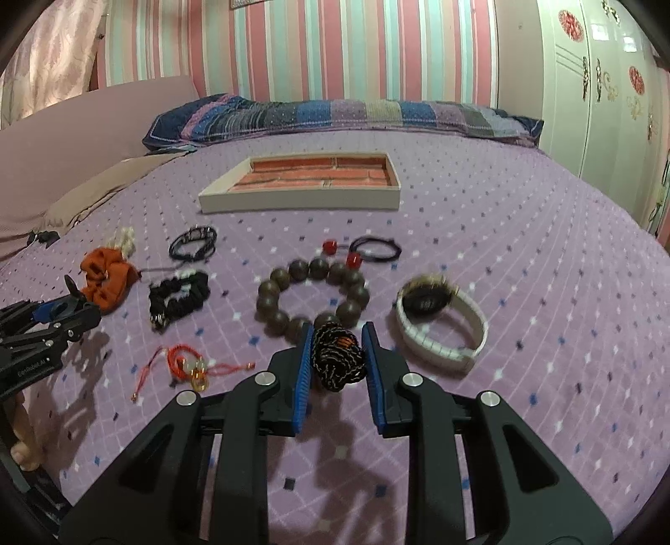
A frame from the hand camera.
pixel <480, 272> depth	0.243 m.
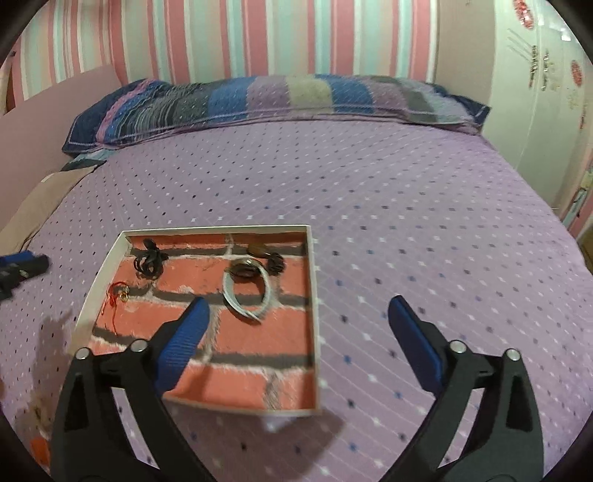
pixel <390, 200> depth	0.413 m.
